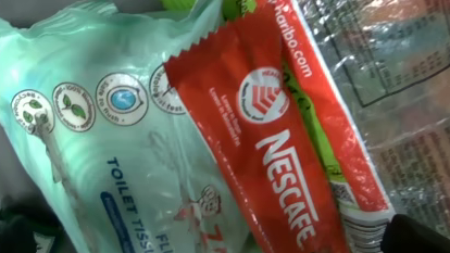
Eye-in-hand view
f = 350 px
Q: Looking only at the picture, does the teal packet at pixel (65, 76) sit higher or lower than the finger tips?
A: The teal packet at pixel (65, 76) is higher in the picture.
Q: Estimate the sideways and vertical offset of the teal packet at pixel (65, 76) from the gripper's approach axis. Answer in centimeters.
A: The sideways and vertical offset from the gripper's axis to the teal packet at pixel (65, 76) is 3.7 centimeters to the left and 3.9 centimeters up.
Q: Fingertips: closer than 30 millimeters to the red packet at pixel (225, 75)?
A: no
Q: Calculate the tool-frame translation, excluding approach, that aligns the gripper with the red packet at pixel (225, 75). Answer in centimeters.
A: The in-plane displacement from the gripper axis to the red packet at pixel (225, 75) amounts to 0.5 centimeters to the right and 4.1 centimeters up.
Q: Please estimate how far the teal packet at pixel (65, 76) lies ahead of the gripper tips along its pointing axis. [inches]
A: Projected onto the approach axis, the distance from the fingertips to the teal packet at pixel (65, 76) comes to 0.6 inches.
